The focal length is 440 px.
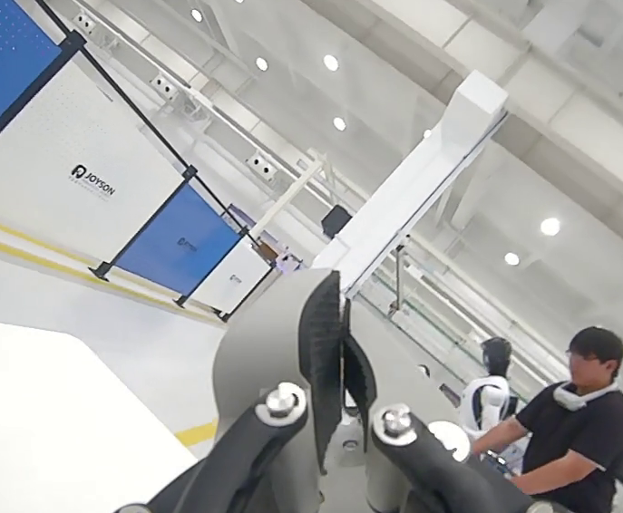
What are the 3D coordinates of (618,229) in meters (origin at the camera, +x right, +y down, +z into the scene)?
(2.792, -0.268, 3.709)

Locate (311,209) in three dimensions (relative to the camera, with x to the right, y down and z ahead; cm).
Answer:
(0.6, -65.1, 631.6)

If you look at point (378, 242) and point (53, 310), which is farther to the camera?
point (378, 242)

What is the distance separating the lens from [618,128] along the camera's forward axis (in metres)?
3.210

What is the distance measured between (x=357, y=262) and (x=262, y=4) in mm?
3390

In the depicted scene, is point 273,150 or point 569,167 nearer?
point 569,167

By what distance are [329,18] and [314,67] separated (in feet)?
2.619

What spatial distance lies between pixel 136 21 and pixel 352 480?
758.5cm

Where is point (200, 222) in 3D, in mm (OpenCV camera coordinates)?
(-1029, -308, 4244)

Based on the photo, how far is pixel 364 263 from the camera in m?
3.618

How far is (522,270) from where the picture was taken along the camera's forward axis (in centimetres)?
559.7

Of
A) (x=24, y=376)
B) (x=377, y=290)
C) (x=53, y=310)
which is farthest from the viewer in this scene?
(x=377, y=290)

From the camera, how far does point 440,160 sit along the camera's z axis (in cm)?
367.1

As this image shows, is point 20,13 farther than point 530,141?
No

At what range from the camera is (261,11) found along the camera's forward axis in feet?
17.595

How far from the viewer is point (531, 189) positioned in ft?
14.023

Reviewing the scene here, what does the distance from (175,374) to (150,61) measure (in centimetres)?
503.5

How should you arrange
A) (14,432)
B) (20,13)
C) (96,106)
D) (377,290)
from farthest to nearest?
(377,290), (96,106), (20,13), (14,432)

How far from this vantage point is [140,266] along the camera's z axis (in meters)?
3.995

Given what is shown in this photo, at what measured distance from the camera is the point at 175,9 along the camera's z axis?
654.4 cm

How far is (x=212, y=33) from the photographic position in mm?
6434

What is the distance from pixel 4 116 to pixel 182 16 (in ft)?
16.409

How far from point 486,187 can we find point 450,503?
516.3cm
